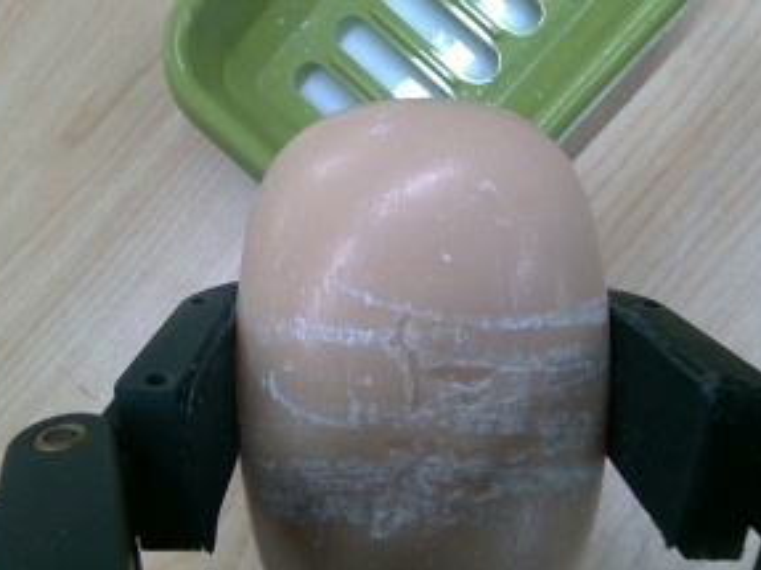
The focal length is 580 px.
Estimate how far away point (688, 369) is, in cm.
6.5
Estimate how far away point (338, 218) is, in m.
0.07
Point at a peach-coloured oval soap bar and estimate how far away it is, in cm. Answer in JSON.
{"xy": [422, 303], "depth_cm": 6.7}
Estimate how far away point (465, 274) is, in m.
0.07
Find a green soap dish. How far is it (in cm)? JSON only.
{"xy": [274, 62], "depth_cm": 16.1}
